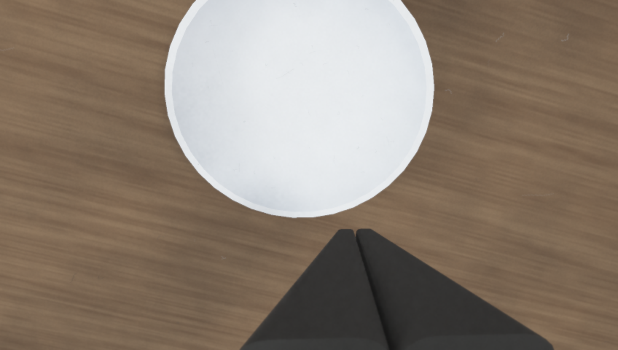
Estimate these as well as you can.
(1) Which of the bowl at x=299, y=99 and the point at x=602, y=251 is the camera farther from?
A. the point at x=602, y=251 B. the bowl at x=299, y=99
Solution: A.
(2) Looking at this photo, what's the depth of the point at x=143, y=343?
A. 0.437 m B. 0.295 m
Solution: B.
(3) Tell me how far into the scene the point at x=572, y=119 sits, measured from the camera.
A. 0.429 m B. 0.232 m
Solution: B.
(4) Is the point at x=195, y=136 located more distant from the camera compared to the point at x=275, y=265?
A. No B. Yes
Solution: A.
(5) So how far away from us is the point at x=267, y=173 in this picture?
A. 0.231 m B. 0.496 m
Solution: A.
(6) Roughly how far is the point at x=267, y=173 from the bowl at x=299, y=99 in the actual scene?
A. 0.075 m B. 0.038 m
Solution: B.
(7) At what distance from the camera does the point at x=388, y=47 appear?
A. 0.206 m B. 0.130 m
Solution: A.
